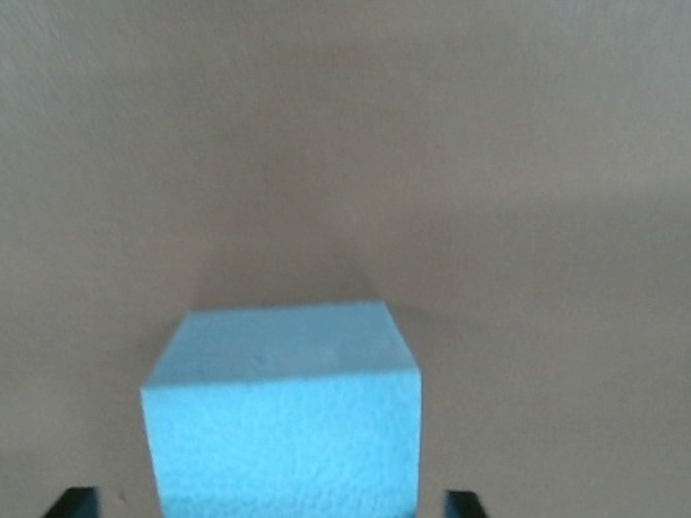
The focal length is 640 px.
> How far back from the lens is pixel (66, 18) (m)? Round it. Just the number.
0.17
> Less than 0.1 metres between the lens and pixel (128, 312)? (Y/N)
N.
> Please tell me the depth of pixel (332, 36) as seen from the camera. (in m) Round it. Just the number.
0.18
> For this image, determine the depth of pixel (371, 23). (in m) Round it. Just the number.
0.18
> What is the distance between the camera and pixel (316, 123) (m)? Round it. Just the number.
0.18
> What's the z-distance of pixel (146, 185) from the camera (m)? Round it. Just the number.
0.18
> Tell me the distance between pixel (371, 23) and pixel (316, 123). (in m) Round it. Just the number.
0.03
